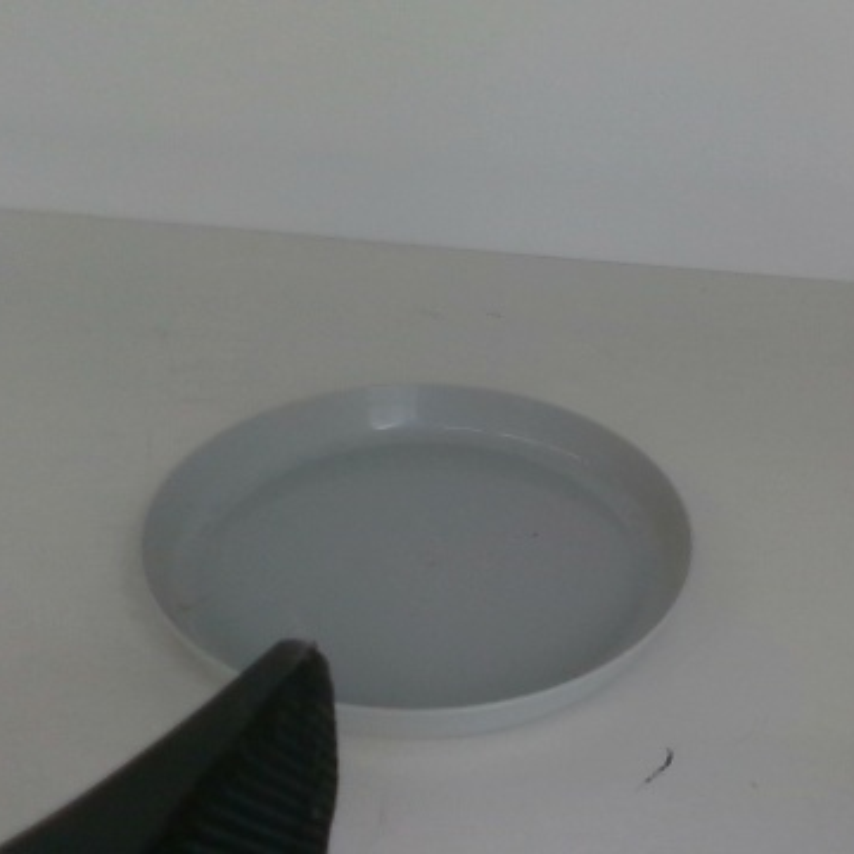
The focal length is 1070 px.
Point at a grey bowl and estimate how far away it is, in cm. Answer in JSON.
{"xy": [418, 546], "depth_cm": 39.4}
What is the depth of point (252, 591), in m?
0.366
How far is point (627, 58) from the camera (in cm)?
58.6
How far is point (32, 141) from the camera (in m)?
0.613
